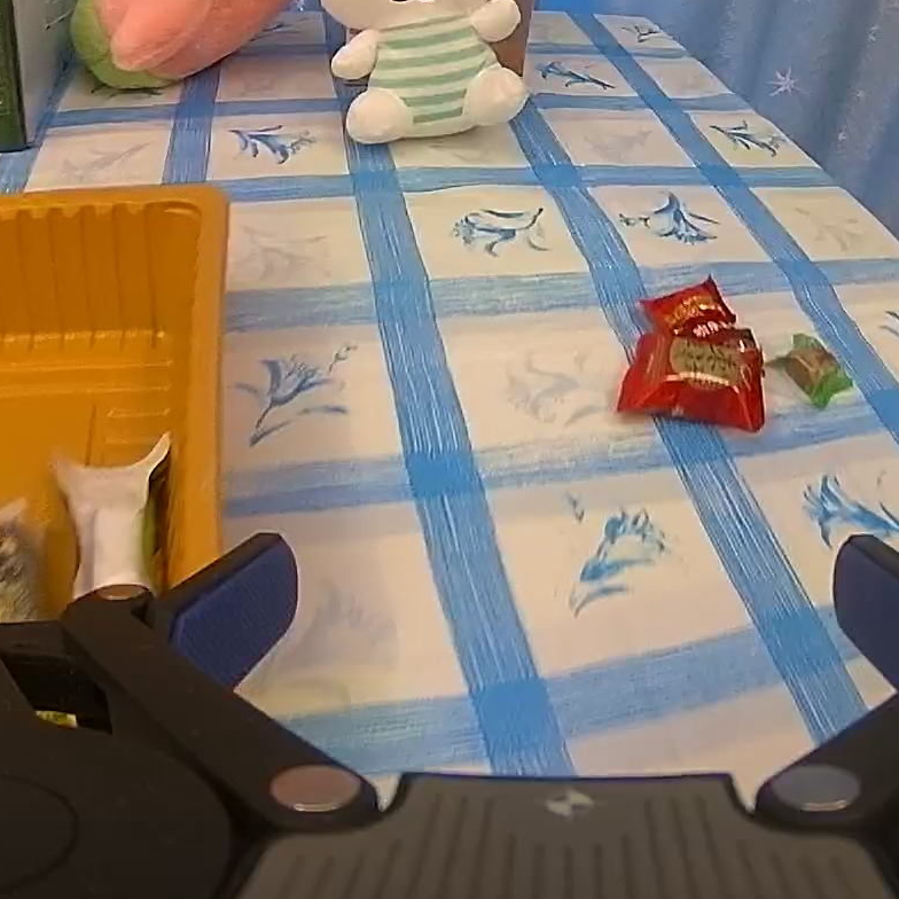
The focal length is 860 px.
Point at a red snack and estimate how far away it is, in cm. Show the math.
Pixel: (675, 378)
Edge pixels: (631, 363), (760, 383)
Apparent span = √((760 − 631)² + (383 − 363)²) = 131 px
Physical span ≈ 6.1 cm
Depth = focal length × physical span / apparent span = 860 × 6.1 / 131 = 40.0 cm
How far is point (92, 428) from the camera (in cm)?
32.8
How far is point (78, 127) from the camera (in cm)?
50.3
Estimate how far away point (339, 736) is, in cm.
25.5
